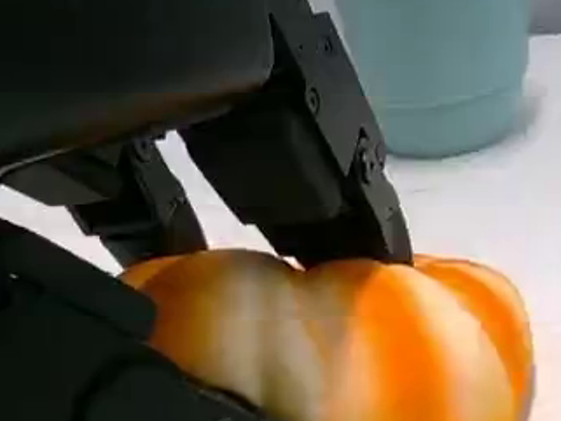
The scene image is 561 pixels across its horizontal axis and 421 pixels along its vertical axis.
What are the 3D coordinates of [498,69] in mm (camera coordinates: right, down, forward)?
(84, -54, 268)

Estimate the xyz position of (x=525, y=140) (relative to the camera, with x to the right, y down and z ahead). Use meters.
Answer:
(0.099, -0.028, 0.281)

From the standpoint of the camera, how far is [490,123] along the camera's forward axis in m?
0.28

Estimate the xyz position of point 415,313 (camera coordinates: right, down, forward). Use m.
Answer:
(0.027, 0.021, 0.136)

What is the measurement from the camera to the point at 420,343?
13.3cm

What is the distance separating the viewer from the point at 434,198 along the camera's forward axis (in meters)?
0.26

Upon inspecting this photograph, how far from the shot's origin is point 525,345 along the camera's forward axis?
0.499ft

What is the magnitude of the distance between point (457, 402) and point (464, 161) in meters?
0.16

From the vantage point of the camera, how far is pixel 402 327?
13.4 centimetres

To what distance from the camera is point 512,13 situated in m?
0.26

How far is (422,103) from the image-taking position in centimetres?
27.3

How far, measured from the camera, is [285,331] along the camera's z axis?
0.13 meters

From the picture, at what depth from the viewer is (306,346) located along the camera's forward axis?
0.13 metres
